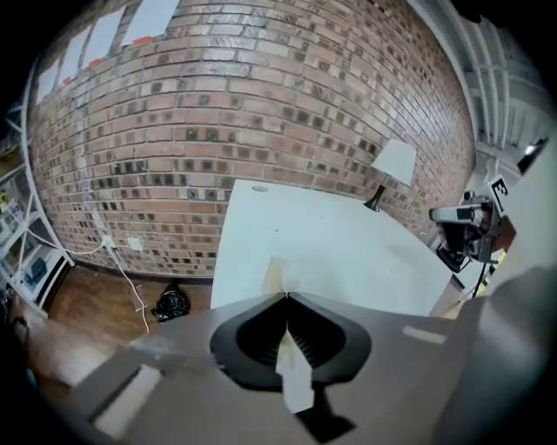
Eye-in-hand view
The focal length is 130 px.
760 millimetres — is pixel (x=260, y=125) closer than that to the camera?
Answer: yes
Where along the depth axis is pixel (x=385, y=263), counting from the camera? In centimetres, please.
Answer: 25 centimetres
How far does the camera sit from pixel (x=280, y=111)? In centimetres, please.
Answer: 39 centimetres
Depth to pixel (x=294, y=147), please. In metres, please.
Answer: 0.48 metres
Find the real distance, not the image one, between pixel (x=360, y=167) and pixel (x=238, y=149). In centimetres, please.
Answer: 59 centimetres
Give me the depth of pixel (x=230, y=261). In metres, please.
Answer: 0.18 metres
